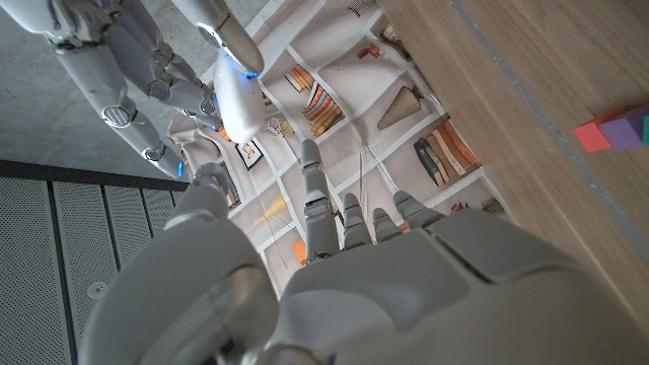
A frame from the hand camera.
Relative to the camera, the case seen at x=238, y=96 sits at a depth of 15.3 cm.
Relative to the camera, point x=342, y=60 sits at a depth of 69.5 cm.
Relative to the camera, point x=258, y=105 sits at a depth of 15.9 cm.
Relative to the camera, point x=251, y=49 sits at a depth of 14.0 cm.
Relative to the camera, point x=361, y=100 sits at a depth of 67.0 cm.
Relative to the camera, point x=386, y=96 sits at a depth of 63.5 cm.
